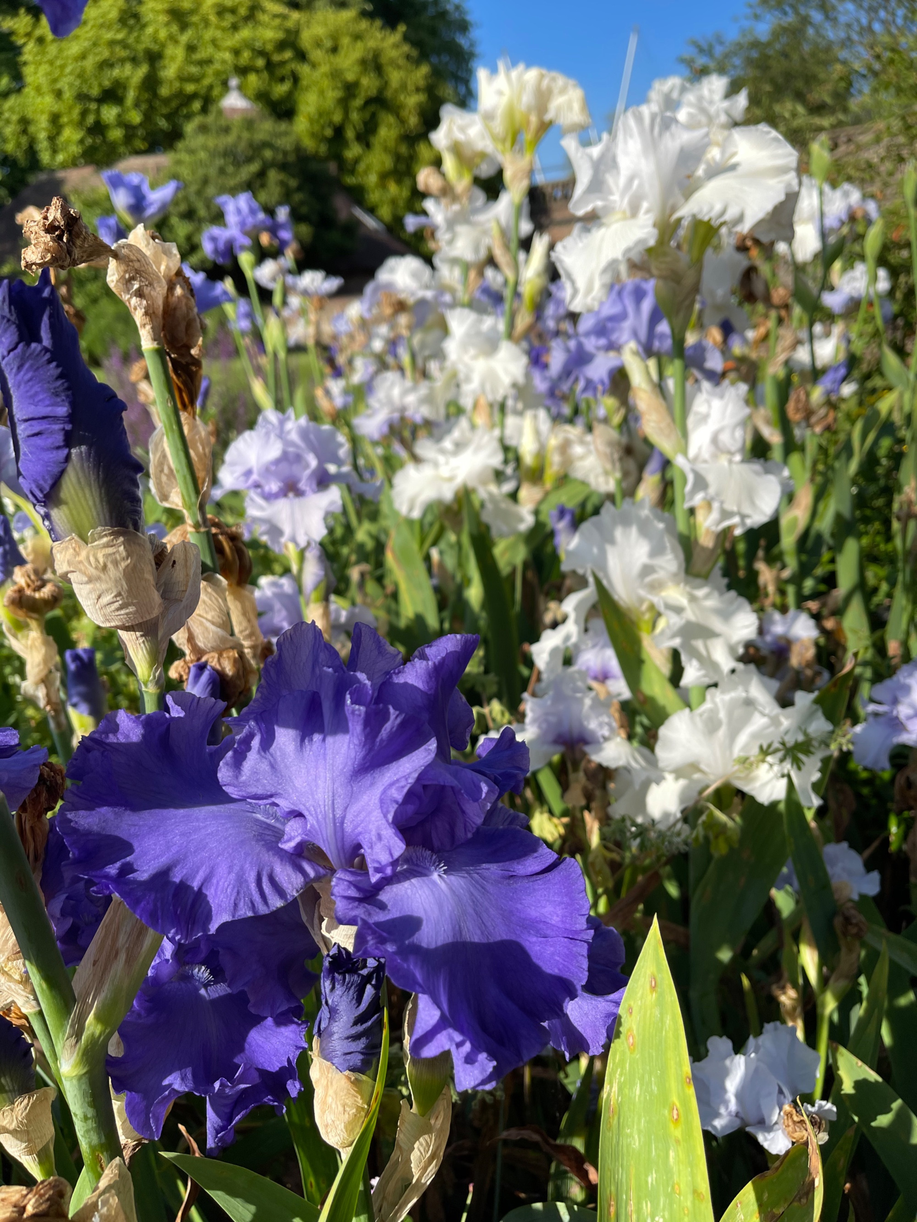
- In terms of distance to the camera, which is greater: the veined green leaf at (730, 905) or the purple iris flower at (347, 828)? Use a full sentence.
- Out of the veined green leaf at (730, 905) and the purple iris flower at (347, 828), the one further from the camera is the veined green leaf.
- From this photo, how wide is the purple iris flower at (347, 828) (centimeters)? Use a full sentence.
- From the image, the width of the purple iris flower at (347, 828) is estimated at 14.1 centimeters.
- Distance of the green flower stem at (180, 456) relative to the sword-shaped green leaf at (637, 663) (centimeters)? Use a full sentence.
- A straight line from the sword-shaped green leaf at (637, 663) to the green flower stem at (180, 456) would be 28.5 centimeters long.
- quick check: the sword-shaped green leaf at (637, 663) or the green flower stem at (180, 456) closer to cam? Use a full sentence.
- Out of the sword-shaped green leaf at (637, 663) and the green flower stem at (180, 456), closest to the camera is the green flower stem.
